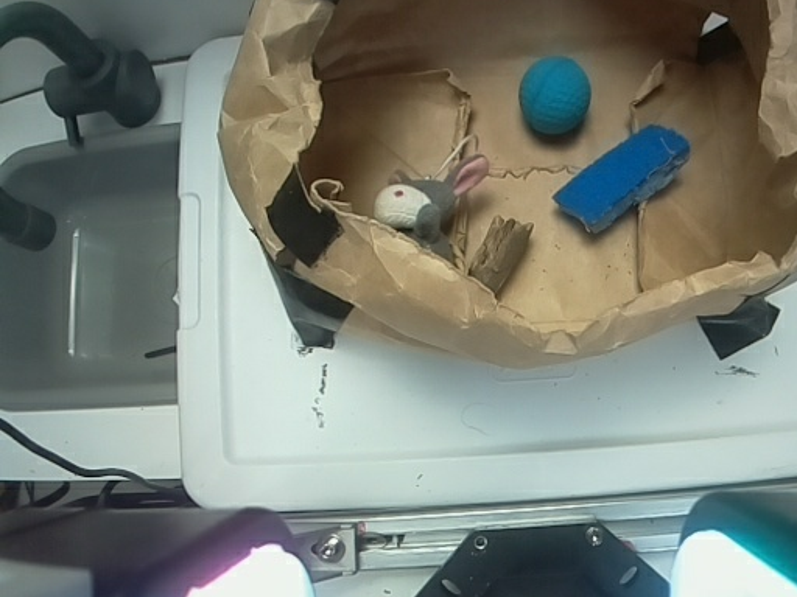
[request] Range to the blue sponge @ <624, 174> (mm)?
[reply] 271
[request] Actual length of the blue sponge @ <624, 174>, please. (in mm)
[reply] 72
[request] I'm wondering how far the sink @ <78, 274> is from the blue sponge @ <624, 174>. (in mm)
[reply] 346
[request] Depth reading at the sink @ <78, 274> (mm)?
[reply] 320
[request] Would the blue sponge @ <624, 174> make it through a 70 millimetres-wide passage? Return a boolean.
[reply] True
